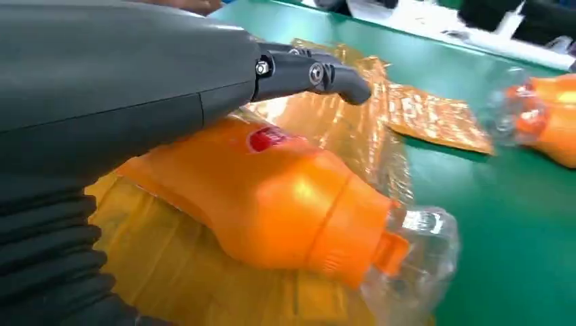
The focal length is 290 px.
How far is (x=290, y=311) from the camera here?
0.515 feet

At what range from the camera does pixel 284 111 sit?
31.2 centimetres

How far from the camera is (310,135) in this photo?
286 millimetres

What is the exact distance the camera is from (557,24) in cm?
70.7

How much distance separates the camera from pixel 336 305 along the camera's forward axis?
0.535ft

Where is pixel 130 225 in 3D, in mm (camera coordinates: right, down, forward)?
(-100, 38, 178)

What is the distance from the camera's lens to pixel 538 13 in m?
0.702

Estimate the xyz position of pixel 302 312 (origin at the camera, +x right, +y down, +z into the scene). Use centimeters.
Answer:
(0.5, 8.0, 15.7)

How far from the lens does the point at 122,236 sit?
172 millimetres

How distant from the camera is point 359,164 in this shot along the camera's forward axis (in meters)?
0.267

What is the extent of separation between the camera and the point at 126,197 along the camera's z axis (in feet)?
0.635
